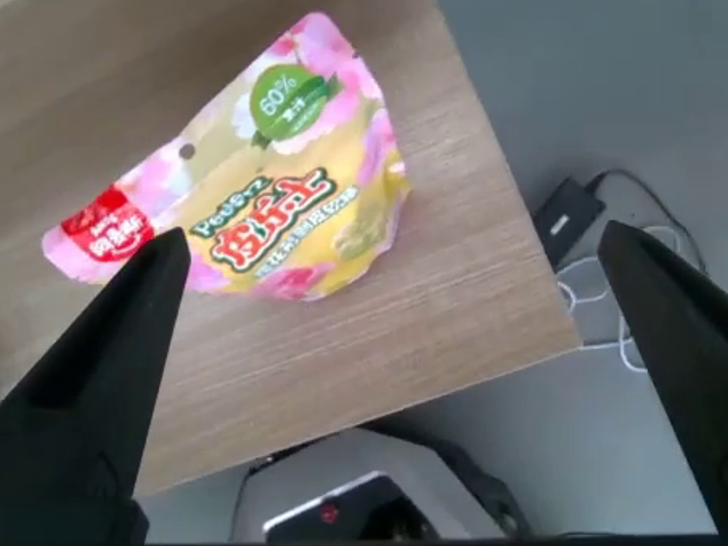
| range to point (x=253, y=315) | 429 mm |
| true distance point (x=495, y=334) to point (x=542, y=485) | 852 mm |
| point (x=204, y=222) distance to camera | 266 mm |
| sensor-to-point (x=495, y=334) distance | 394 mm |
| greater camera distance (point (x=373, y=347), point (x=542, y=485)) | point (x=542, y=485) |
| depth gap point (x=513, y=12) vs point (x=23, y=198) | 669 mm |
